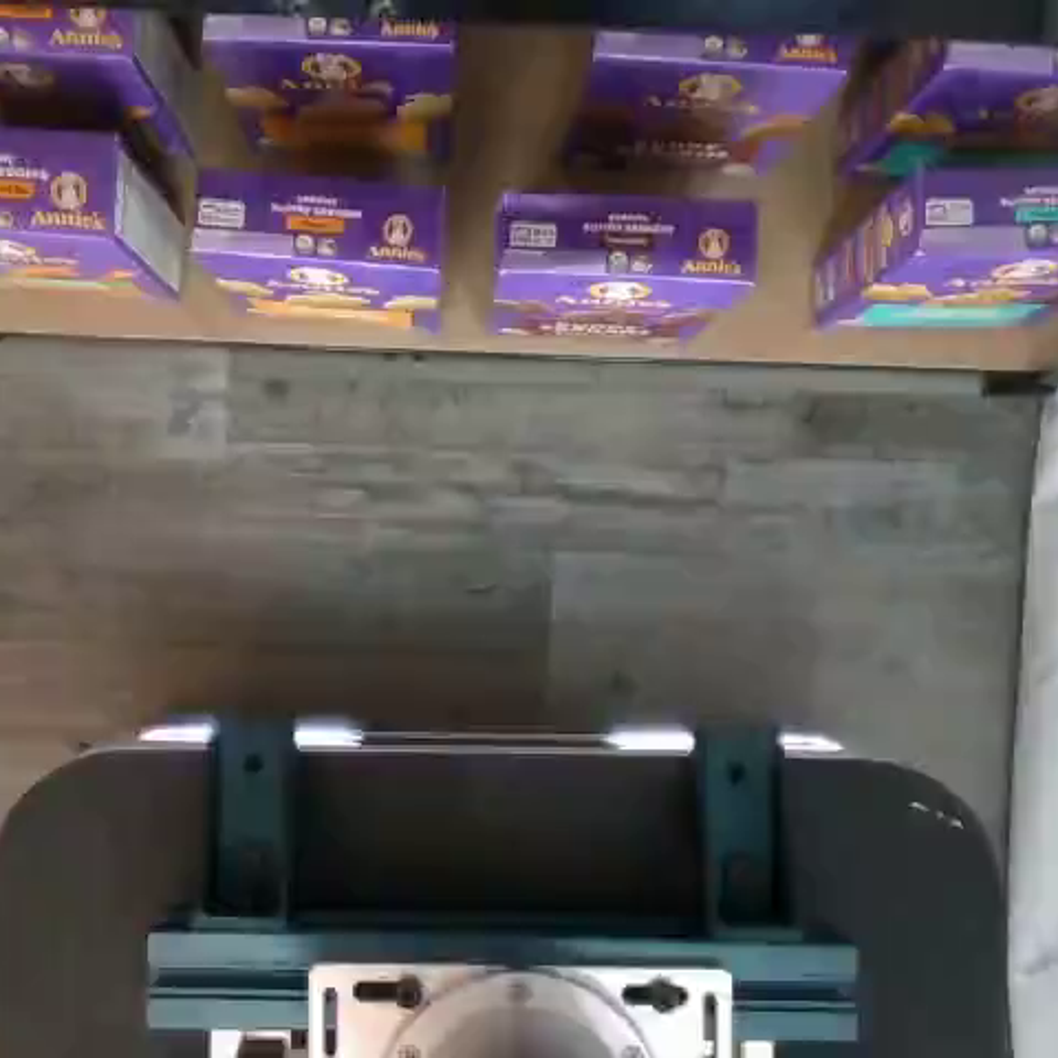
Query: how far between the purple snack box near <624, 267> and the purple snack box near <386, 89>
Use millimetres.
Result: 189 mm
